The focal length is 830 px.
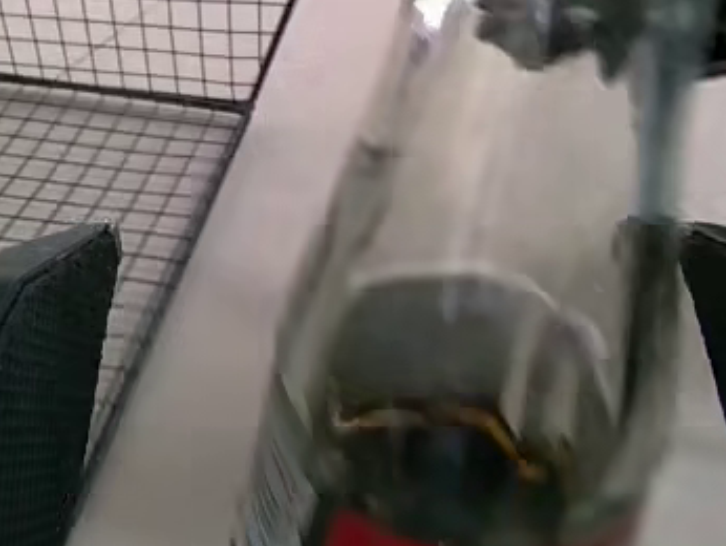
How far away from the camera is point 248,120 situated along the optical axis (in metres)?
0.358

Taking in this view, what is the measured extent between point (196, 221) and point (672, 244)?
0.711 feet

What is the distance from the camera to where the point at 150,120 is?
356mm

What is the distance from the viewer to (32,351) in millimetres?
74

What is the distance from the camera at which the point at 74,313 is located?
0.285ft

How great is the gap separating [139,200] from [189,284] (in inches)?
2.06

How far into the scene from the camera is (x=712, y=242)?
98 mm

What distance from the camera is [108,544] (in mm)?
199

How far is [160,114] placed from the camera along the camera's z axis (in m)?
0.360

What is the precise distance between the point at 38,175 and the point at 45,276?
0.842 feet

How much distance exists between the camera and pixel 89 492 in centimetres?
21.0

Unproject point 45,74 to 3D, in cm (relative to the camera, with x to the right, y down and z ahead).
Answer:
(-15.1, -9.4, 38.3)

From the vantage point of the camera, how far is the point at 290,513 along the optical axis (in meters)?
0.111

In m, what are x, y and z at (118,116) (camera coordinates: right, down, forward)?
(-0.107, -0.069, 0.356)

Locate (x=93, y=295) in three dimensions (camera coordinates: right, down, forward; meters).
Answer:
(-0.031, 0.002, 0.095)
